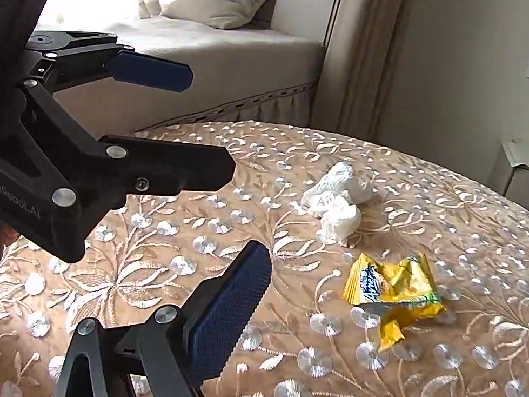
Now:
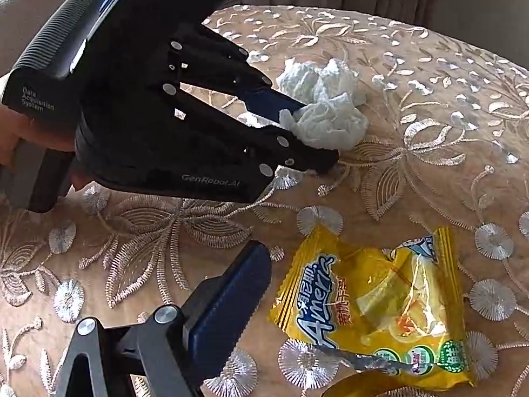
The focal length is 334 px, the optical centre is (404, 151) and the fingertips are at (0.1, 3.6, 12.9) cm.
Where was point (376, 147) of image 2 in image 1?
[374, 225]
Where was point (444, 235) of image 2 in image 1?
[422, 256]
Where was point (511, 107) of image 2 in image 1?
[450, 201]
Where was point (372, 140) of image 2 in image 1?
[368, 220]
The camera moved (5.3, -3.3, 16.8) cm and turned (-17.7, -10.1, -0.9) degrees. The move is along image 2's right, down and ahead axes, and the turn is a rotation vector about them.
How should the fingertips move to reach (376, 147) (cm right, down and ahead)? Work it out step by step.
Match in image 1: (374, 225)
Lens distortion: small
Without the rotation = (374, 225) rotated by (17.7, 10.1, 0.9) degrees = (433, 120)
Shift in x = 433 - 376 = 57 px
Pixels from centre = 433 - 404 = 29 px
Depth = (focal length × move right - pixels from centre × move ahead) / shift = (334 × 5.3 - 29 × 16.8) / 57 = (1770.2 - 487.2) / 57 = 1283 / 57 = 22.5 cm
Right of the camera = (x - centre x) × depth / focal length = (376 - 404) × 22.5 / 334 = -1.9 cm
Down from the camera = (y - centre y) × depth / focal length = (147 - 151) × 22.5 / 334 = -0.3 cm
Offset = (right, down, depth) - fingertips = (-1.9, -0.3, 22.5) - (0.1, 3.6, 12.9) = (-2.0, -3.9, 9.6) cm
Between the fingers? no
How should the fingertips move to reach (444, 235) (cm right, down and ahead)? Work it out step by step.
Match in image 1: (422, 256)
Lens distortion: too large to triangulate
Estimated depth ≈ 14.3 cm
Right of the camera = (x - centre x) × depth / focal length = (444 - 404) × 14.3 / 334 = 1.7 cm
Down from the camera = (y - centre y) × depth / focal length = (235 - 151) × 14.3 / 334 = 3.6 cm
Offset = (right, down, depth) - fingertips = (1.7, 3.6, 14.3) - (0.1, 3.6, 12.9) = (1.6, 0.0, 1.4) cm
Between the fingers? maybe
